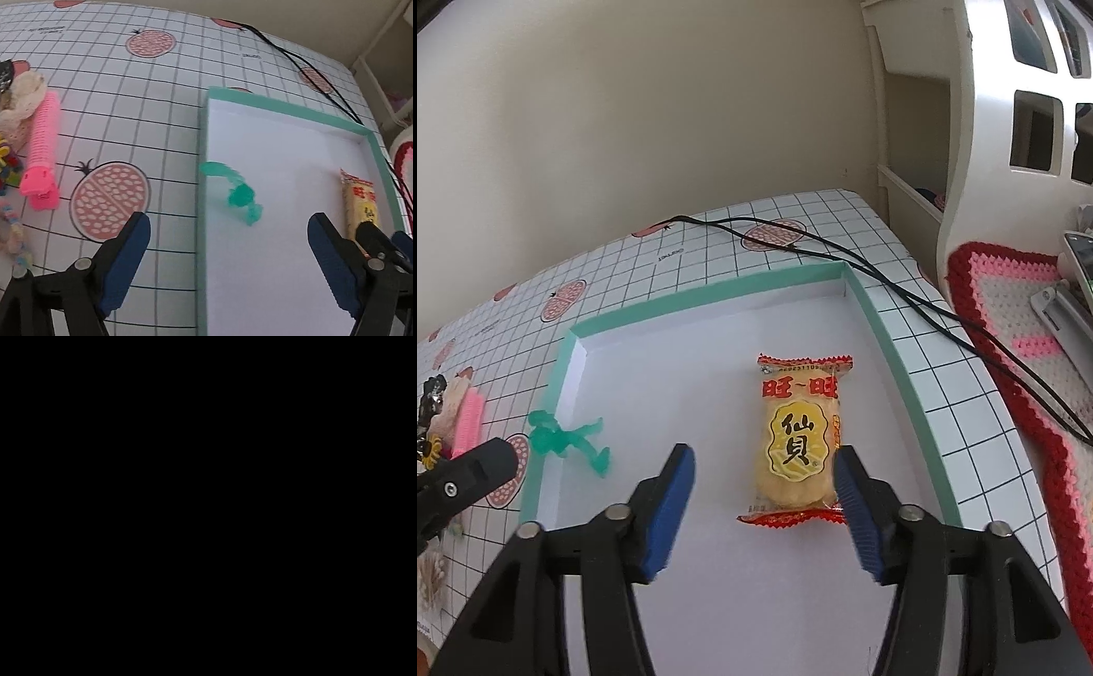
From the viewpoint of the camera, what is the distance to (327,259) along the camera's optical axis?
8.4cm

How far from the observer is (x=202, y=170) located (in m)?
0.17

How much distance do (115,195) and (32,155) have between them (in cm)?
7.5

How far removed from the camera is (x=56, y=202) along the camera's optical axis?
6.17 inches

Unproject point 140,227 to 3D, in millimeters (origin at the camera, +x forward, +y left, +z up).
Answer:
(99, 29, -26)

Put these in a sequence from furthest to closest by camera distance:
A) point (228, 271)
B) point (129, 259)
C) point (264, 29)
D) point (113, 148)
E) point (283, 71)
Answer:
point (264, 29), point (283, 71), point (113, 148), point (228, 271), point (129, 259)

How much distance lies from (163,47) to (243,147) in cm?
16.9

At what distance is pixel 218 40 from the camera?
12.30 inches

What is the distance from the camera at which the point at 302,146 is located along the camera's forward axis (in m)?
0.24

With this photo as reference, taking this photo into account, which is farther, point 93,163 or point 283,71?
point 283,71

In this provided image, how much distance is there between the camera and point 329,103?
309 mm

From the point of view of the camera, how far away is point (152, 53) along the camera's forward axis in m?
0.27

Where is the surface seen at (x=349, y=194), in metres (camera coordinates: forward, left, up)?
(0.211, -0.143, -0.028)

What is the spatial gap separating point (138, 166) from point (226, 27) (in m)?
0.28

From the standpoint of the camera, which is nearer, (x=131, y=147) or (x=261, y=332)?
(x=261, y=332)

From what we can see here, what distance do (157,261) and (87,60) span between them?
229mm

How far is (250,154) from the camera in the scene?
0.22 meters

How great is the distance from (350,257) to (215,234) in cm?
11.8

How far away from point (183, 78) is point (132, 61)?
6.5 cm

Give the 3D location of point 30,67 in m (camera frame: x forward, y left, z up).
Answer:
(0.211, 0.216, 0.114)

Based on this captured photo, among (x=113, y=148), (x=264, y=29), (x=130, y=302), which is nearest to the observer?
(x=130, y=302)

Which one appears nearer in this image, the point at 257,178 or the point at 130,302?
the point at 130,302

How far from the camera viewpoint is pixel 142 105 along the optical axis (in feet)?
0.74
